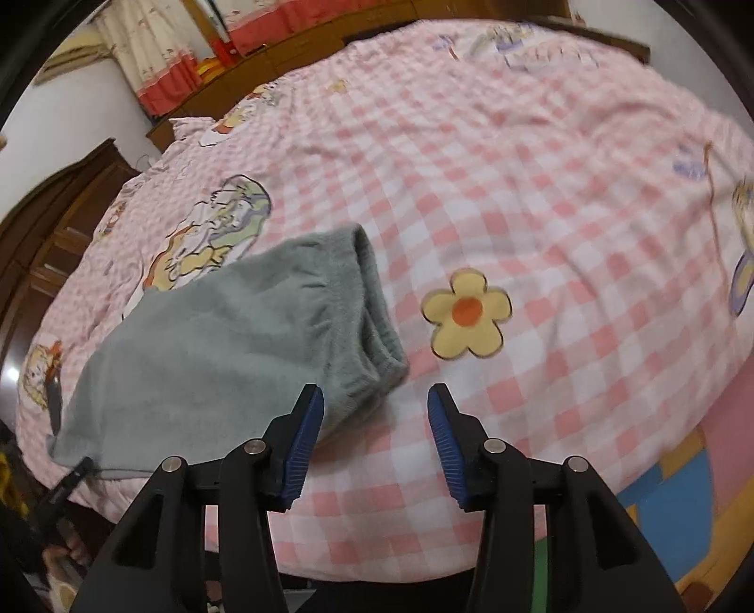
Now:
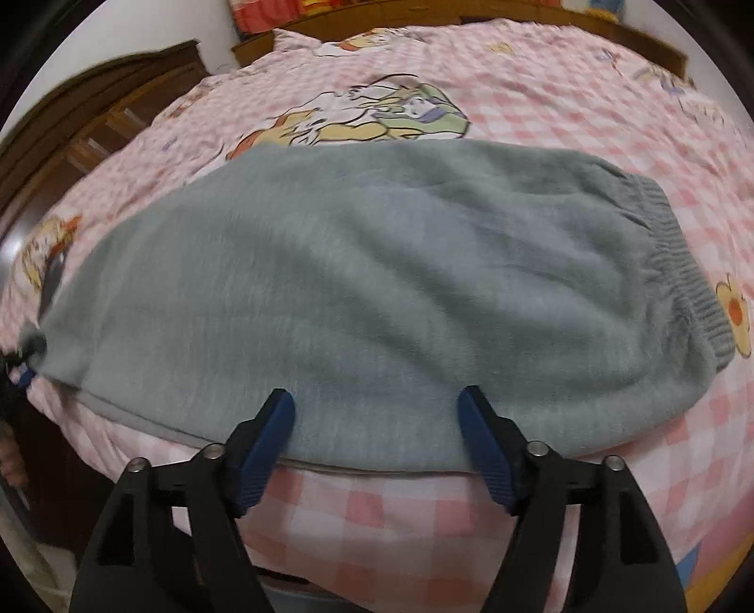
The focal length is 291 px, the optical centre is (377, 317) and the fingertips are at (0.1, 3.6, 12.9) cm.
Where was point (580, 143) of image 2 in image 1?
[344, 194]
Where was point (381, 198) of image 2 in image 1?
[192, 326]
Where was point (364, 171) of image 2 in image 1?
[186, 307]
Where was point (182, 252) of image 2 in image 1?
[126, 374]
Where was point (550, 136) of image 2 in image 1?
[323, 199]
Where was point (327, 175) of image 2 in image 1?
[171, 315]
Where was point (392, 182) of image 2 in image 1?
[197, 312]
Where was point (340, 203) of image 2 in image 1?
[176, 334]
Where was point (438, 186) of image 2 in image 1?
[215, 308]
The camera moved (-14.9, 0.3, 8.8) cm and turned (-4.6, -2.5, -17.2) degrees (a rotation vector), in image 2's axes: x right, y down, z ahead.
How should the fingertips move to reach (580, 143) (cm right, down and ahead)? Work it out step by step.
Match in image 1: (344, 194)
Lens distortion: too large to triangulate
Depth ≈ 16.3 cm
Right of the camera ≈ 16.9 cm
Down from the camera ≈ -14.4 cm
Offset = (right, down, depth) - fingertips = (16.9, -14.4, 16.3) - (0.1, 3.6, 12.9) = (16.8, -18.0, 3.4) cm
Between the fingers? no
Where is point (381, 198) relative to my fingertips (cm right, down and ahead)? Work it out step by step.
Match in image 1: (192, 326)
Lens distortion: too large to triangulate
Depth ≈ 13.8 cm
Right of the camera ≈ 0.2 cm
Down from the camera ≈ -6.0 cm
Offset = (right, down, depth) - fingertips = (0.2, -6.0, 13.8) - (0.1, 3.6, 12.9) = (0.1, -9.6, 0.9) cm
Between the fingers? no
